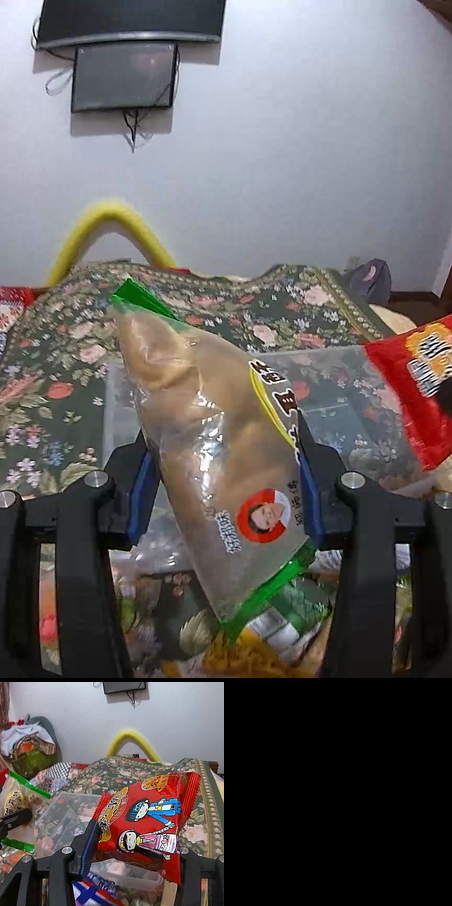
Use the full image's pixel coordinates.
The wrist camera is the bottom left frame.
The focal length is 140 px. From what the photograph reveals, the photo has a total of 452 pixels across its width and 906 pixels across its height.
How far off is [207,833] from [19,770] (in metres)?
1.81

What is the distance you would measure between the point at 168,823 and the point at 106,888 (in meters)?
0.13

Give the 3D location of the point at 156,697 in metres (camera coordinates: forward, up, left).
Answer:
(1.003, 0.869, -0.390)

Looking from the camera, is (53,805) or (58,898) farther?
(53,805)

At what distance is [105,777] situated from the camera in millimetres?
480

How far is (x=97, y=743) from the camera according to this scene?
1473mm

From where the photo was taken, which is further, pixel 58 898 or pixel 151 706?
pixel 151 706

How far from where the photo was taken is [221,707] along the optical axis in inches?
31.71

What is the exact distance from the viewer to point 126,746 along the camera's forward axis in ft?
4.56

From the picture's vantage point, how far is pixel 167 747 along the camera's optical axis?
4.176ft

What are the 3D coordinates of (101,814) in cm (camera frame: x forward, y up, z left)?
(12.2, -1.8, 0.9)

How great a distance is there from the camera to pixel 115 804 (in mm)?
118

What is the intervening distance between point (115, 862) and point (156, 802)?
0.627ft

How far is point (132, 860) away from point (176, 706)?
1353 mm

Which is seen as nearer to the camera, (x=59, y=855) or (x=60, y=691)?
(x=59, y=855)

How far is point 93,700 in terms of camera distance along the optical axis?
1186 millimetres

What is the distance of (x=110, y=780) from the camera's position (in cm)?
46.0
